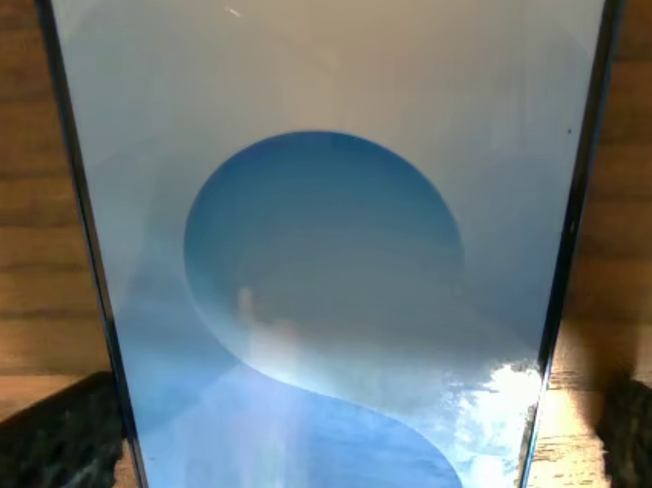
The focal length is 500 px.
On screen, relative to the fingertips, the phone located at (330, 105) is higher.
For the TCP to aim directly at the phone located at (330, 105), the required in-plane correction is 5 mm to the left and 57 mm up.
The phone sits 68 mm from the camera.
